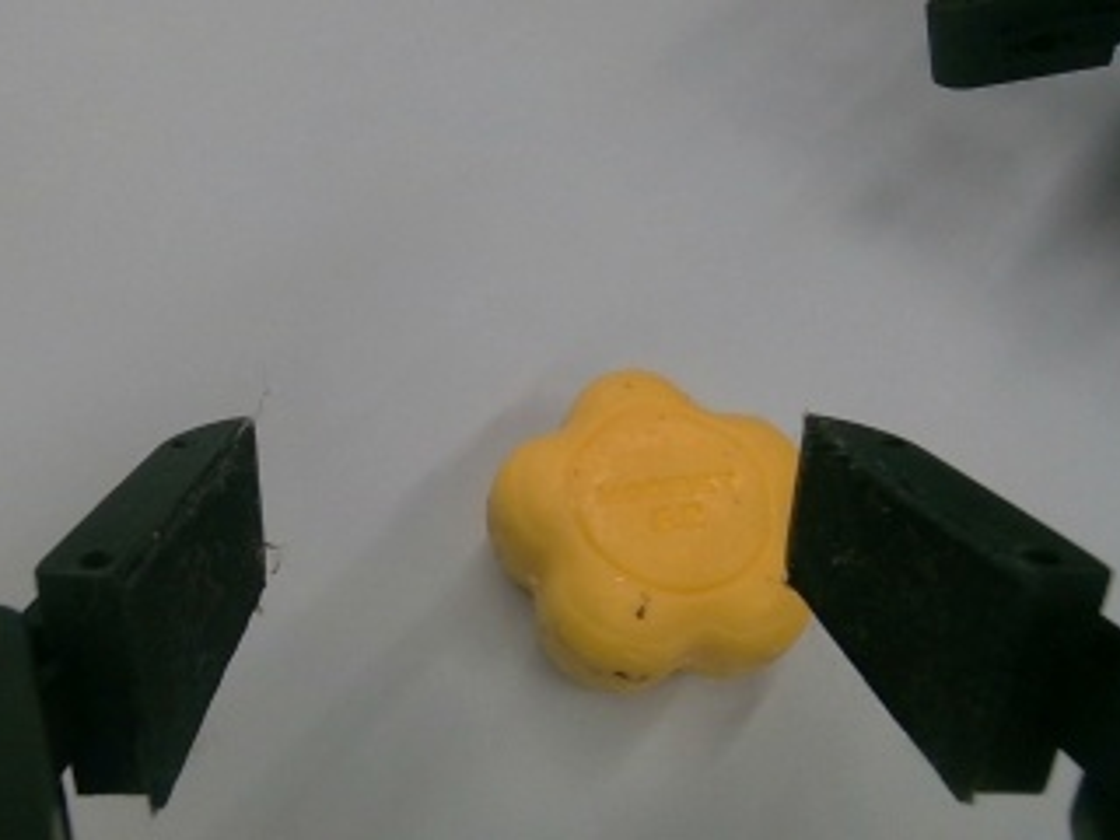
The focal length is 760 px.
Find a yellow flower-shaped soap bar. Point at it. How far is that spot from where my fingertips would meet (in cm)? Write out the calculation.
Where the fingertips would meet: at (513, 470), depth ≈ 11.4 cm
Yellow flower-shaped soap bar: at (642, 498), depth ≈ 14.1 cm
Forward = object depth - fingertip depth = 14.1 - 11.4 = 2.7 cm
Right of the fingertips ≈ 2.6 cm
Down from the fingertips ≈ 0.7 cm
Straight-line distance = √(forward² + right² + down²) = √(2.7² + 2.6² + 0.7²) = 3.8 cm
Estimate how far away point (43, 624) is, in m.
0.07
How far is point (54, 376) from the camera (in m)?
0.20
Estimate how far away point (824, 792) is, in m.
0.15
